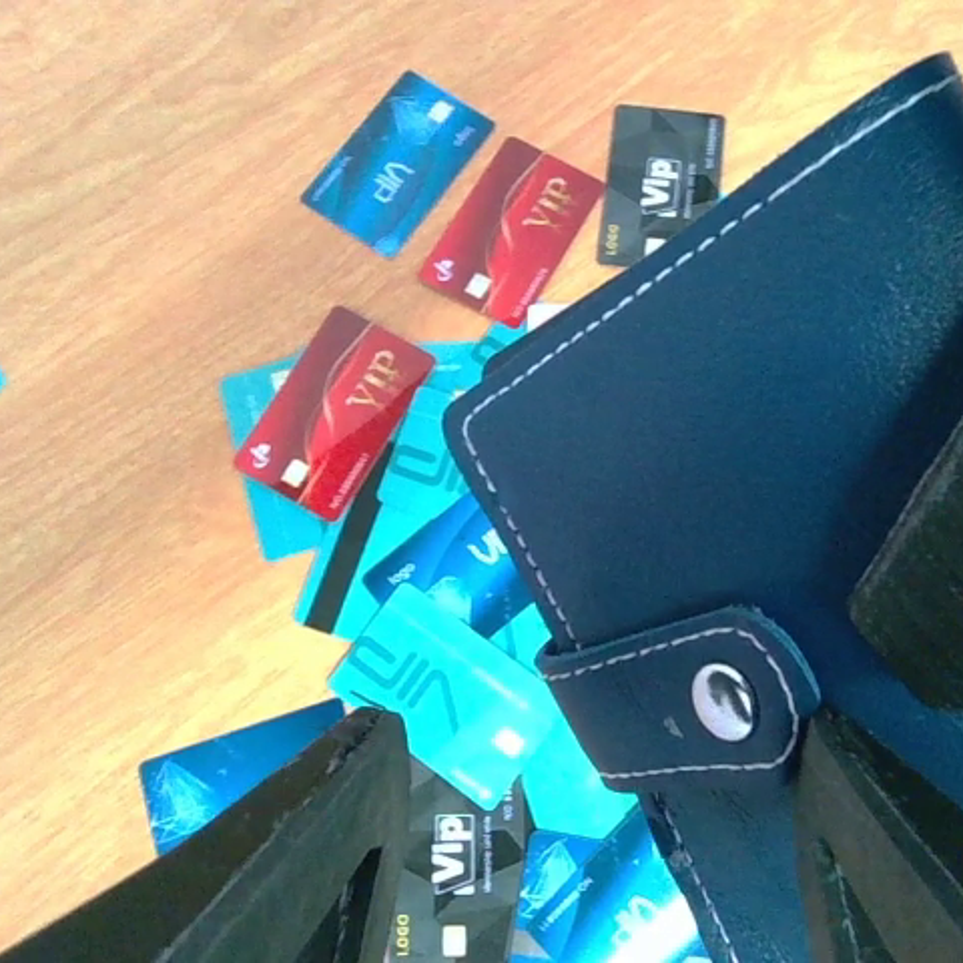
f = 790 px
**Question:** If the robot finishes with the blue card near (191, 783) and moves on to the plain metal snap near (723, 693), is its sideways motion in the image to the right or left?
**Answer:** right

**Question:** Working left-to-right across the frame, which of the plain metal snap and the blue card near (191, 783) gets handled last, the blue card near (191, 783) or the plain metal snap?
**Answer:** the plain metal snap

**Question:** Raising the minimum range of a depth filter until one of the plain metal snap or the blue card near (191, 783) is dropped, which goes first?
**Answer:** the plain metal snap

